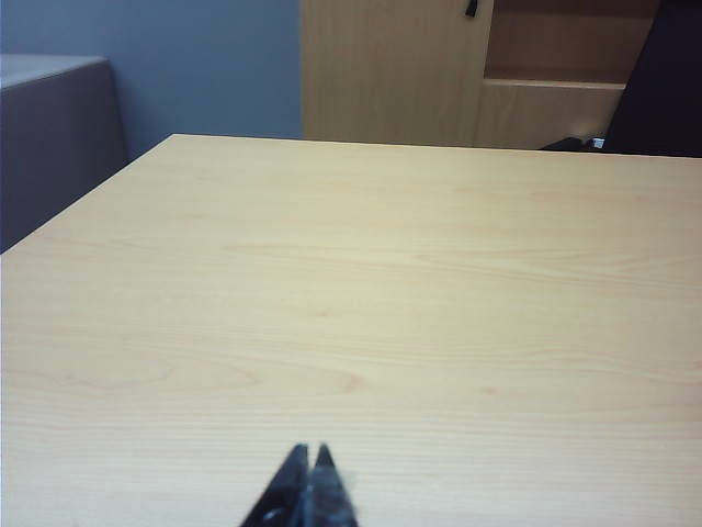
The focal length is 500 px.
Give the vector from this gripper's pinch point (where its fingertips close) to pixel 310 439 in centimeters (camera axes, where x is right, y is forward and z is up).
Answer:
(-2.1, 20.6, -6.8)

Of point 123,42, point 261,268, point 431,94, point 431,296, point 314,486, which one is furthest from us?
point 123,42

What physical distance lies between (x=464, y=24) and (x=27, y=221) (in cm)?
155.9

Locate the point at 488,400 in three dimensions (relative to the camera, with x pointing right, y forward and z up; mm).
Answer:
(86, 335, -91)

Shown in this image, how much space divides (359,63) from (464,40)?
311 millimetres

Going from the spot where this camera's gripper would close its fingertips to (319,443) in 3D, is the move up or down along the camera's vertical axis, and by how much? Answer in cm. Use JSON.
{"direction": "down", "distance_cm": 6.9}

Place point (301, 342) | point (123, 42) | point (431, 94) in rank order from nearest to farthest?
point (301, 342), point (431, 94), point (123, 42)

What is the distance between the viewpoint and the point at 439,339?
15.43 inches

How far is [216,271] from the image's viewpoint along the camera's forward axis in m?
0.475

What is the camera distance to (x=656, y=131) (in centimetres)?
136.9

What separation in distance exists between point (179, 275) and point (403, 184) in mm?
356

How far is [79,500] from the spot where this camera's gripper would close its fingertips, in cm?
23.2

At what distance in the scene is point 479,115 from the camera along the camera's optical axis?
154.8 centimetres

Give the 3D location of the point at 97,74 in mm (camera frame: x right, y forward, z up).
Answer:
(-1081, 2055, 783)

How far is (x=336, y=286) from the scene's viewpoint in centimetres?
45.9

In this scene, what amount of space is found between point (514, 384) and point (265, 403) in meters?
0.171

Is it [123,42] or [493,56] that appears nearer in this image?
[493,56]

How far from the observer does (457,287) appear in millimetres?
464

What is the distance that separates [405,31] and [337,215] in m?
1.050

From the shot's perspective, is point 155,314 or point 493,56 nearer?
point 155,314

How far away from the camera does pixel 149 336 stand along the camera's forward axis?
1.263 feet

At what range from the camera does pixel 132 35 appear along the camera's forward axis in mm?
2059

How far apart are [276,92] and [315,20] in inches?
28.88

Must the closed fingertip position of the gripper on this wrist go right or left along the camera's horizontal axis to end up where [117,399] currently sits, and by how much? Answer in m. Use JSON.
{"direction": "left", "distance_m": 0.148}

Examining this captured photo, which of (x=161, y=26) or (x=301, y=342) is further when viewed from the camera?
(x=161, y=26)

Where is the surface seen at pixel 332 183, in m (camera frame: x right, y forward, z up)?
(-0.039, 0.705, 0.115)

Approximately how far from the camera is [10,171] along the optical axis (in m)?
1.631
